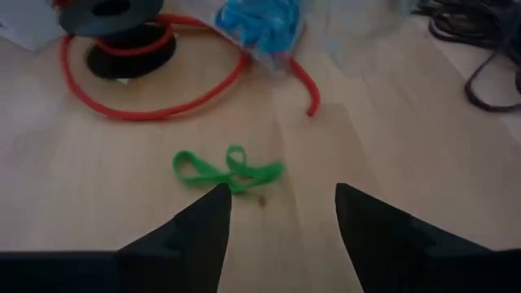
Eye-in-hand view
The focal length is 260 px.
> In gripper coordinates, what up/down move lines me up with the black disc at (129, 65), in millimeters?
The gripper should go 48 millimeters up.
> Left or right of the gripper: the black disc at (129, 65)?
Hmm, left.
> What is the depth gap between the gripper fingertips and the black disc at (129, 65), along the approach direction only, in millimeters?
Close to 97 millimeters.
